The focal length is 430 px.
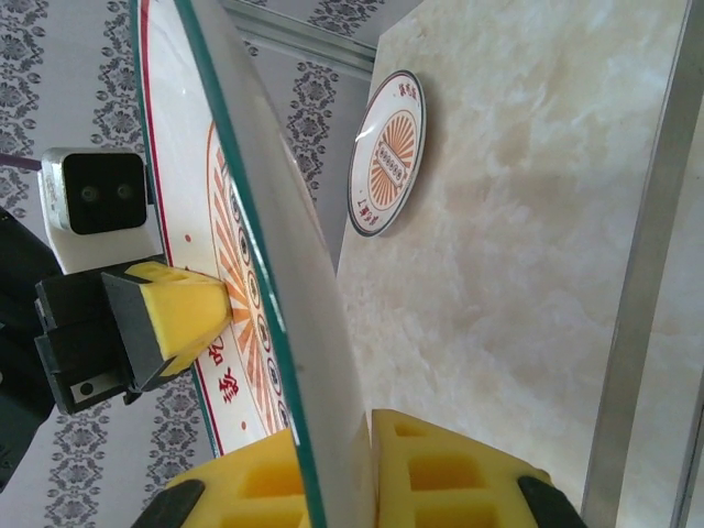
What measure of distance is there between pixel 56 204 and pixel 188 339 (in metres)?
0.104

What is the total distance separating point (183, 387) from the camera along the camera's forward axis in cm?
69.3

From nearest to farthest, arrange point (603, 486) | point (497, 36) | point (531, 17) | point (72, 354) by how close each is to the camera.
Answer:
point (72, 354), point (603, 486), point (531, 17), point (497, 36)

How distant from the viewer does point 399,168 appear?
0.517 meters

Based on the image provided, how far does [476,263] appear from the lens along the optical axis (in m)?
0.366

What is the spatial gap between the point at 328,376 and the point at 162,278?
0.160 meters

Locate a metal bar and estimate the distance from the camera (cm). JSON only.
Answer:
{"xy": [642, 275], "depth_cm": 23.3}

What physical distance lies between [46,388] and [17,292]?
0.069m

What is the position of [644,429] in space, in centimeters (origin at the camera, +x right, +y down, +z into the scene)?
(15.1, 8.4, 22.2)

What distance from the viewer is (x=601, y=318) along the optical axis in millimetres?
253

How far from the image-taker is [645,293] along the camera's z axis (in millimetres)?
231

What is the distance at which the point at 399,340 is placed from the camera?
471 mm

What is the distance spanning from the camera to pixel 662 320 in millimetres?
221

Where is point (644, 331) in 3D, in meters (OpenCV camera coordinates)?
(0.156, 0.034, 0.229)

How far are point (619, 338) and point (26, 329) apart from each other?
359 mm

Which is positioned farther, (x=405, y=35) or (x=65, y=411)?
(x=405, y=35)

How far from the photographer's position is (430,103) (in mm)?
477

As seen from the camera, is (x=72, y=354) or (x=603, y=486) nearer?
(x=72, y=354)
